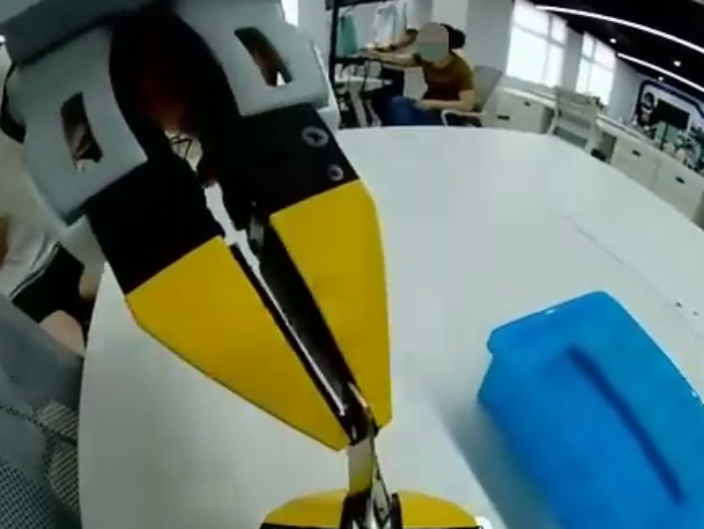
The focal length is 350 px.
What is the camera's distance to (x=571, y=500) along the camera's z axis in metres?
0.112

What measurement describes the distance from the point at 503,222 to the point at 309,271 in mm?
373

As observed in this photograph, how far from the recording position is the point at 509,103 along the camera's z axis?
2.619m

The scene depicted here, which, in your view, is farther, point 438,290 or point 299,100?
point 438,290

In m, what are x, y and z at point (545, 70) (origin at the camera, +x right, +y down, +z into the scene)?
(2.676, -2.945, 3.831)

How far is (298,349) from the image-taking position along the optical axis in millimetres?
63

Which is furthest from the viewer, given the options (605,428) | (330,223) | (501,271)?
(501,271)

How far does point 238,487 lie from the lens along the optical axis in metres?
0.145

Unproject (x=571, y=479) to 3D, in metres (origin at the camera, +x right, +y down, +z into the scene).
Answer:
(0.104, 0.097, 0.114)

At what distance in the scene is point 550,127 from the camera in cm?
231.7

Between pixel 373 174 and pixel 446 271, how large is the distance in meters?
0.233

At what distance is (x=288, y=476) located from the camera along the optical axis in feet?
0.500

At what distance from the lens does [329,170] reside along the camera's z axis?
72 millimetres

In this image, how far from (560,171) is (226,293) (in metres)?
0.726

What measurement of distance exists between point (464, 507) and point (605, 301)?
168 mm

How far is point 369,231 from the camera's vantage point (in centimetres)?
6.9

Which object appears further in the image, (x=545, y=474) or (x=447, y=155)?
(x=447, y=155)

